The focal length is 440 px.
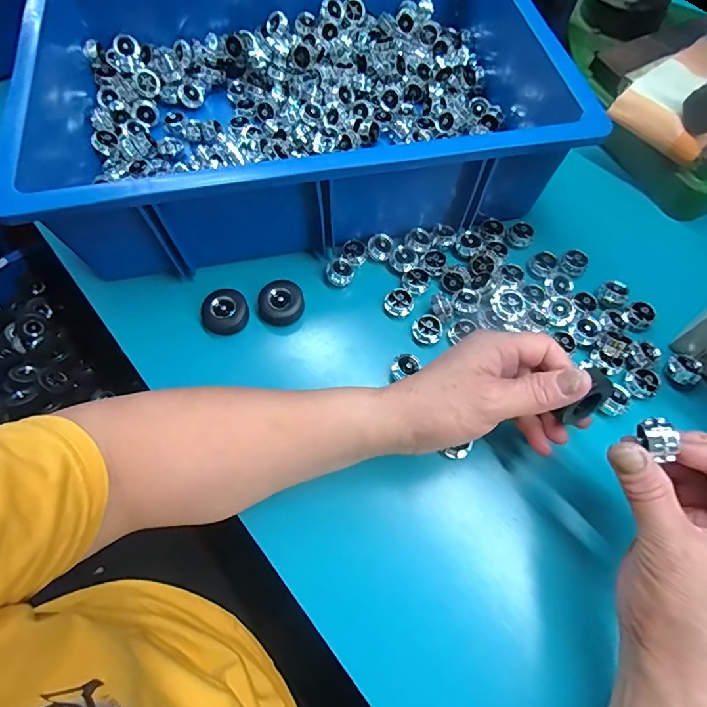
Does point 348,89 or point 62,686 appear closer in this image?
point 62,686

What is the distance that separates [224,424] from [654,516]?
0.243 meters

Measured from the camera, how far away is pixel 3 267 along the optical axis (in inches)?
23.41

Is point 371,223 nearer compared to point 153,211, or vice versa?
point 153,211

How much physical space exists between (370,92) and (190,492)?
437mm

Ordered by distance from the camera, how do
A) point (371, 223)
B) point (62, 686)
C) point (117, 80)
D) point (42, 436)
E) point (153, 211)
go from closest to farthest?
point (62, 686) < point (42, 436) < point (153, 211) < point (371, 223) < point (117, 80)

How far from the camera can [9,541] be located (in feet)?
0.689

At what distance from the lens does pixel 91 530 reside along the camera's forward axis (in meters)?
0.260

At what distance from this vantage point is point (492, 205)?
405 millimetres

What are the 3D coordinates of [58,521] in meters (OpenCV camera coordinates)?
(-0.155, 0.088, 0.235)

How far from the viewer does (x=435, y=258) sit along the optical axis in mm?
395

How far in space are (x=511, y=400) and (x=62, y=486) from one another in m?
0.247

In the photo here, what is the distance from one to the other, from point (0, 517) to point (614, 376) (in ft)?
1.345

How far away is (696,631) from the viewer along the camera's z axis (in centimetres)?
20.7

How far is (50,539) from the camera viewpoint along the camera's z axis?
23.0 cm

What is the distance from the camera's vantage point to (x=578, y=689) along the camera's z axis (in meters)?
0.278

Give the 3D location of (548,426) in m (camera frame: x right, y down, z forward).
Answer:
(0.128, 0.048, 0.290)

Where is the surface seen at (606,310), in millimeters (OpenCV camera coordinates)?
(216, -37, 372)

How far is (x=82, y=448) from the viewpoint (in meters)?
0.253

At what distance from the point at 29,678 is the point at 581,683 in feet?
0.994

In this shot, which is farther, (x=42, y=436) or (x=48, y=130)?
(x=48, y=130)

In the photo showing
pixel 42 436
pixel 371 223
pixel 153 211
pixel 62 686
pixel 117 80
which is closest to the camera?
pixel 62 686

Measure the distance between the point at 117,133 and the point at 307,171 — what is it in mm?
273
